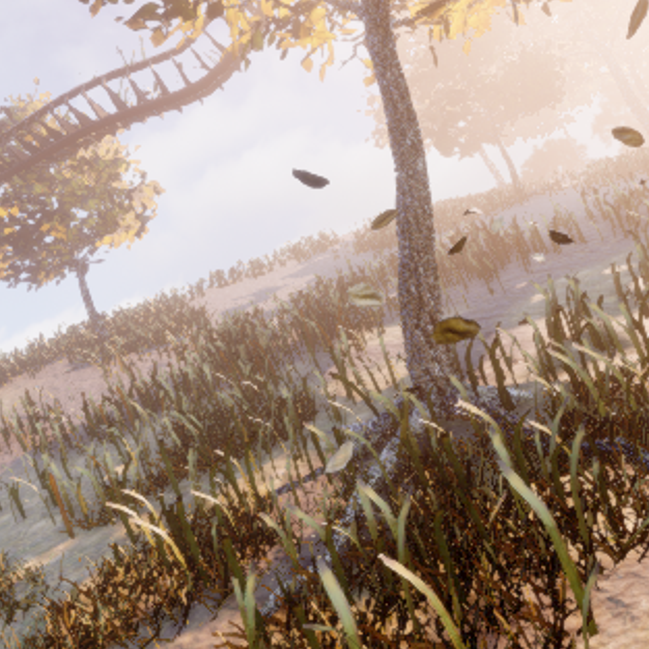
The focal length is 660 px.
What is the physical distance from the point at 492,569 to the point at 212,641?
2.55m

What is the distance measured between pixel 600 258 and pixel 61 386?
1954 centimetres

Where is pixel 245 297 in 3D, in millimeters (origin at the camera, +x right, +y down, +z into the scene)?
(-4041, -1644, 33658)

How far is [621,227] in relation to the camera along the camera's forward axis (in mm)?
15758

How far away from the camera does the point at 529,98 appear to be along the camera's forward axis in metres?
36.6

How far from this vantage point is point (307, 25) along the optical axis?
11.6m

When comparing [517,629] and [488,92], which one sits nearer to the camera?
[517,629]

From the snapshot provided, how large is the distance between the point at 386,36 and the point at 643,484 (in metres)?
5.94

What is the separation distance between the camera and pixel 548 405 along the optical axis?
8267 mm

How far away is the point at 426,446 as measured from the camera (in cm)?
868

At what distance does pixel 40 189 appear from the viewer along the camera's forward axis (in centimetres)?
2551

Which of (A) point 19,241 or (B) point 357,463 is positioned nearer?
(B) point 357,463

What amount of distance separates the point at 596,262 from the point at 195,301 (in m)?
27.3

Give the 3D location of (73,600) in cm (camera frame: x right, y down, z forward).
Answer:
(-262, 276, 737)

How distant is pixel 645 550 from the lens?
493 cm

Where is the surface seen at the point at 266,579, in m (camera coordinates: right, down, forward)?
(-0.58, 2.38, 6.92)

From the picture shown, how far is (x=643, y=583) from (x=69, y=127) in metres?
23.3

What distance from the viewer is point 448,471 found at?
21.7ft

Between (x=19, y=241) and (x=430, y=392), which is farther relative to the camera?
(x=19, y=241)

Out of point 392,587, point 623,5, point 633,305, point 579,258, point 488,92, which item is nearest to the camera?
point 392,587

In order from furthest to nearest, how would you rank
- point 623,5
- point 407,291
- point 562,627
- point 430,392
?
point 623,5 → point 407,291 → point 430,392 → point 562,627

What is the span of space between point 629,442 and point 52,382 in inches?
986

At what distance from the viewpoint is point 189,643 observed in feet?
20.6
